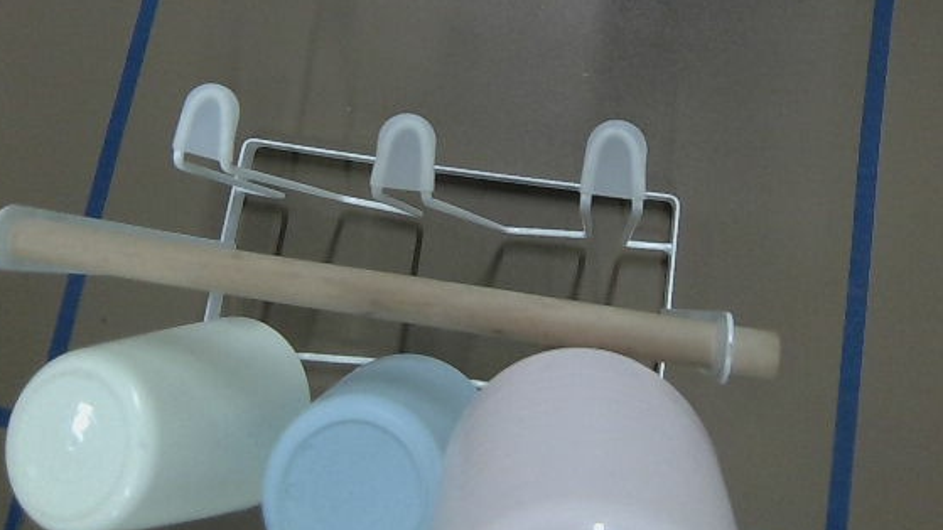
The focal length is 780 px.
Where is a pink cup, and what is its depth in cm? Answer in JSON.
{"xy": [581, 475], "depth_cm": 14.3}
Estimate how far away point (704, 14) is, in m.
0.419
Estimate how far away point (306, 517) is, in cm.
23.1
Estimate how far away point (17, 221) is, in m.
0.240
